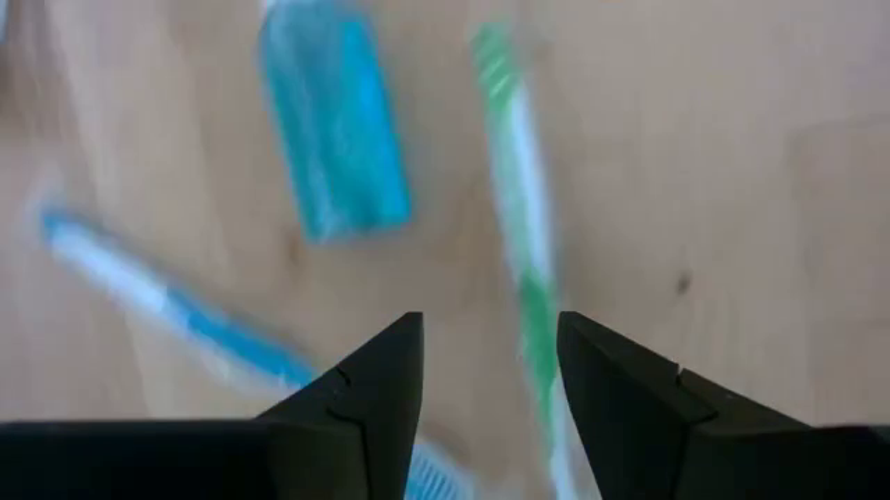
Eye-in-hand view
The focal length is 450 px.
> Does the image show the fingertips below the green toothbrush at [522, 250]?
Yes.
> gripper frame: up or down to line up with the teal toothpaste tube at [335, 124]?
Up.
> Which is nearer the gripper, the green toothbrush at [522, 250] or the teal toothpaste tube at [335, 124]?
The green toothbrush.
